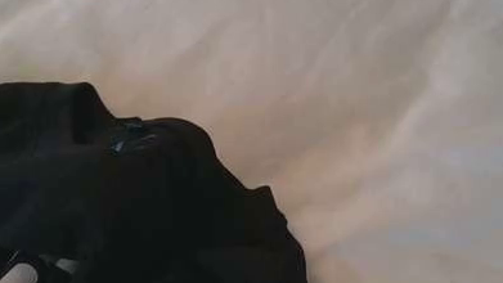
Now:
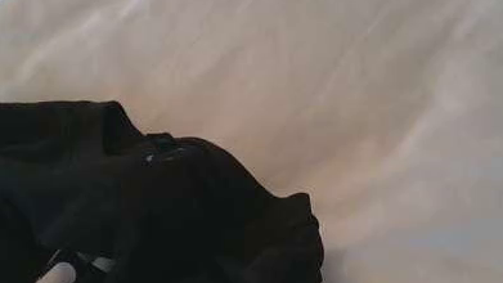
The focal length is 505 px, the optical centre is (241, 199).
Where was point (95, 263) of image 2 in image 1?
[59, 263]
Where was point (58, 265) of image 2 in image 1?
[18, 266]
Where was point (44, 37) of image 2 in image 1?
[11, 12]
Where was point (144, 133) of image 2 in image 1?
[116, 117]
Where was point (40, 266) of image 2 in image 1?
out of view
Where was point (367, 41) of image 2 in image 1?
[359, 18]
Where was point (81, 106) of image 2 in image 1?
[49, 87]
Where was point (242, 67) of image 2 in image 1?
[225, 46]
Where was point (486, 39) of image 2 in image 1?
[486, 17]
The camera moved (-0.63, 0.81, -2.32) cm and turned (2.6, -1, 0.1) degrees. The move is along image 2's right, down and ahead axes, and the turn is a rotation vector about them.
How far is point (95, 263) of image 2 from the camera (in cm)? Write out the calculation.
Match in image 1: (59, 263)
Lens distortion: small
Corrected for the turn = (59, 263) rotated by (-2.6, 1, -0.1) degrees = (68, 286)
Parallax in x = 68 - 95 = -27 px
Pixels from centre = 68 - 241 = -173 px
Depth = (focal length · move right - pixels from centre · move ahead) / parallax = (505 · (-0.63) - (-173) · (-2.32)) / (-27) = (-318.15 - 401.36) / (-27) = -719.51 / (-27) = 26.6 cm
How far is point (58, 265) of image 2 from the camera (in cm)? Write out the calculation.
Match in image 1: (18, 266)
Lens distortion: small
Corrected for the turn = (18, 266) rotated by (-2.6, 1, -0.1) degrees = (27, 289)
Parallax in x = 27 - 58 = -31 px
Pixels from centre = 27 - 241 = -214 px
Depth = (focal length · move right - pixels from centre · move ahead) / parallax = (505 · (-0.63) - (-214) · (-2.32)) / (-31) = (-318.15 - 496.48) / (-31) = -814.63 / (-31) = 26.3 cm
